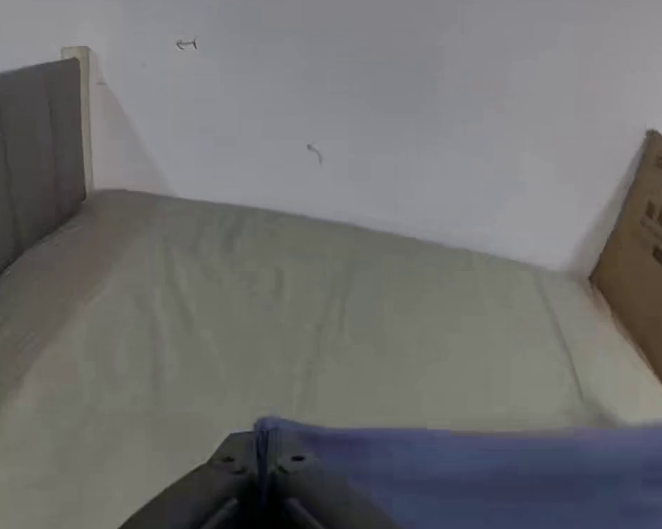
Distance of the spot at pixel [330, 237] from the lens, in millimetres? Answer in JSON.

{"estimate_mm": 950}

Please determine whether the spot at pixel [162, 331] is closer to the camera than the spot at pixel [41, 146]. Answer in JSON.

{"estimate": true}

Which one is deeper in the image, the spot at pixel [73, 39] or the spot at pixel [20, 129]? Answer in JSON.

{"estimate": "spot at pixel [73, 39]"}

